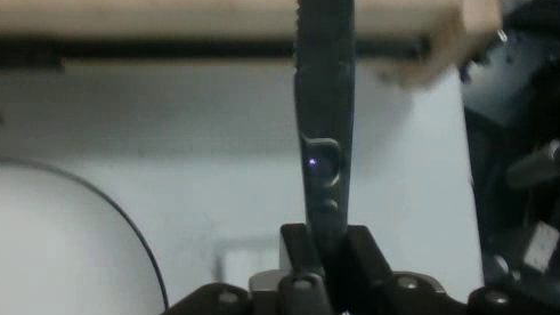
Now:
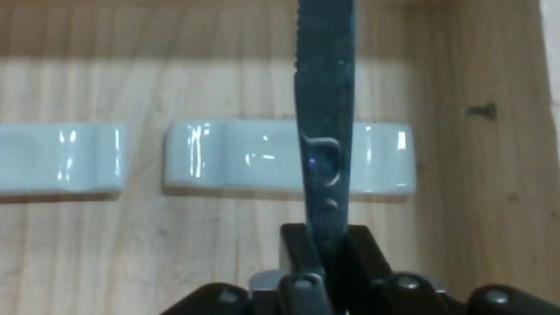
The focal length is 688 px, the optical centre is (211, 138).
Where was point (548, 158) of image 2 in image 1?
out of view
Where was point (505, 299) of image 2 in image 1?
on the gripper
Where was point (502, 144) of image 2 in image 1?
out of view
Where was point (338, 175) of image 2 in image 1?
moved
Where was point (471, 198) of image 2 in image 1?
out of view
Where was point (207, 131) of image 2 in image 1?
out of view
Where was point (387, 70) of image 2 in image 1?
out of view
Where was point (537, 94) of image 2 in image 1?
out of view
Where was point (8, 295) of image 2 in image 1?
out of view
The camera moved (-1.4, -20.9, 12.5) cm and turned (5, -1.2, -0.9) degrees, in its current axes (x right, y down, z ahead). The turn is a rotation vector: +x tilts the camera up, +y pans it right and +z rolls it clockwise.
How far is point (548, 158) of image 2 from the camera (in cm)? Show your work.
Same point in image 1: out of view, so can't triangulate
Depth ~ 24.7 cm
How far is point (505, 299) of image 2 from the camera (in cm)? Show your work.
Same point in image 1: it moves with the camera, so can't triangulate
Depth ~ 13.2 cm
